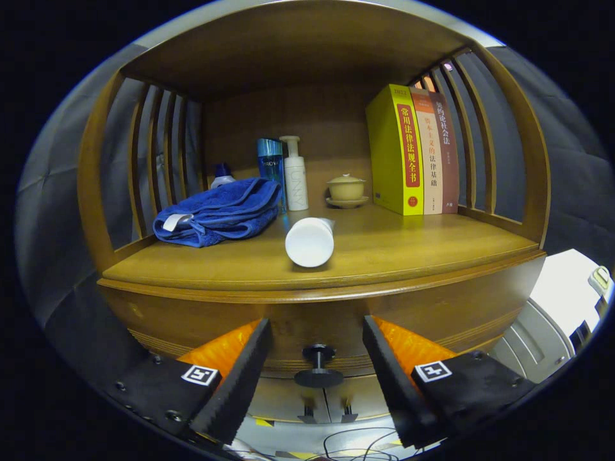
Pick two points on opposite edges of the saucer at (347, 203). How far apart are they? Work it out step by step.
Real size ~ 7.5 cm
Edges: (328, 203), (366, 202)
Size in pixels = sqrt((366 - 328)**2 + (203 - 202)**2) = 38 px
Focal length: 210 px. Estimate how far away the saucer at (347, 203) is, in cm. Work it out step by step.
Distance from the camera = focal length * real size / size in pixels = 210 * 7.5 / 38 = 41.4 cm
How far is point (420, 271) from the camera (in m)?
0.14
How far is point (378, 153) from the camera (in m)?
0.38
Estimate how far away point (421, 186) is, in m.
0.30
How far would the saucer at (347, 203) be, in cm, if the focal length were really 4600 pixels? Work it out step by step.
Distance from the camera = focal length * real size / size in pixels = 4600 * 7.5 / 38 = 907.9 cm
